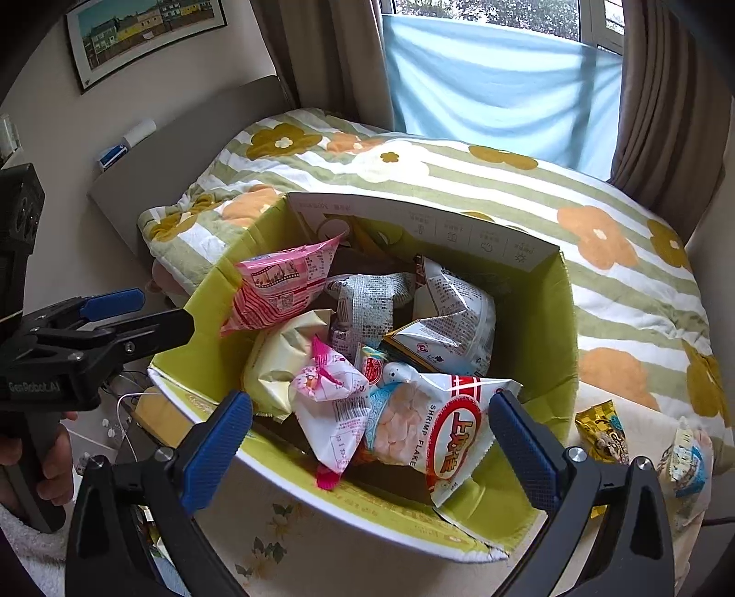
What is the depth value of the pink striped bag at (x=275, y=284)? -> about 8.9 inches
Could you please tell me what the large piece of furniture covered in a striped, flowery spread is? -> A bed
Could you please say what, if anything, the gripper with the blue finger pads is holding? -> The gripper does not appear to be holding anything.
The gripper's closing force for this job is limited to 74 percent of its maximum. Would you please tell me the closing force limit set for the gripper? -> 74 percent of maximum
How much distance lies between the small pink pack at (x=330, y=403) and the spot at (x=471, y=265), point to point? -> about 6.9 inches
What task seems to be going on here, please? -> Sorting or packing snack bags
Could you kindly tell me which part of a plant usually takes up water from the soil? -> The roots
